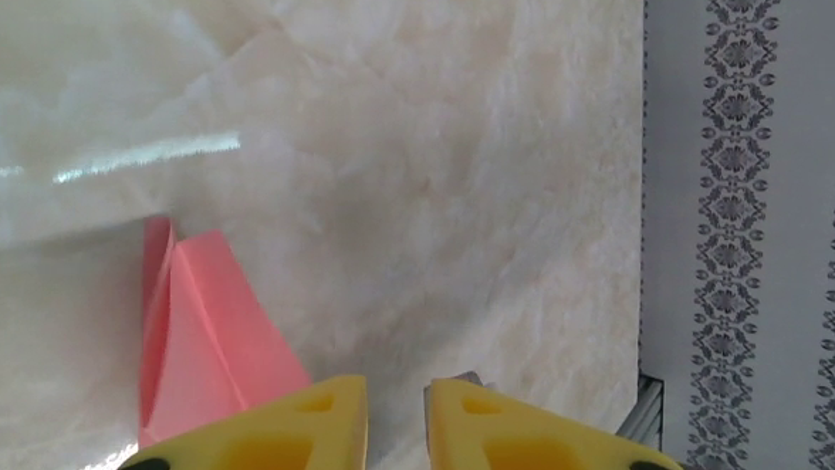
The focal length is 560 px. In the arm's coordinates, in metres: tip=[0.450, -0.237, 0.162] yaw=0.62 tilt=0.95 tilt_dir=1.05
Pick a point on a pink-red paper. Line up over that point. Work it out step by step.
Pink-red paper: at (195, 300)
Going straight down, the gripper lands at: (59, 273)
Gap right in the picture ≈ 0.045 m
Gap up in the picture ≈ -0.018 m
Picture right, in the arm's axes = (cos(yaw), sin(yaw)) = (cos(0.62), sin(0.62)) = (0.814, 0.581)
Picture up, in the arm's axes = (-sin(yaw), cos(yaw)) = (-0.581, 0.814)
Move = gap right × picture right + gap up × picture up = 0.045 × (0.814, 0.581) + (-0.018) × (-0.581, 0.814) = (0.047, 0.011) m
Target = tip + move = (0.450, -0.237) + (0.047, 0.011) = (0.497, -0.226) m
Distance to move = √(0.047² + 0.011²) = 0.048 m
Lined up to begin with (within 0.02 m)? 0.048 ≥ 0.02, so no
